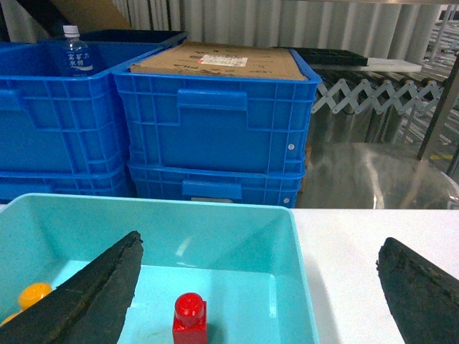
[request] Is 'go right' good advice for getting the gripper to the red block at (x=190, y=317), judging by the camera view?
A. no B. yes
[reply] A. no
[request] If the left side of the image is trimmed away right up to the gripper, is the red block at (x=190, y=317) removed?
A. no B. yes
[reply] B. yes
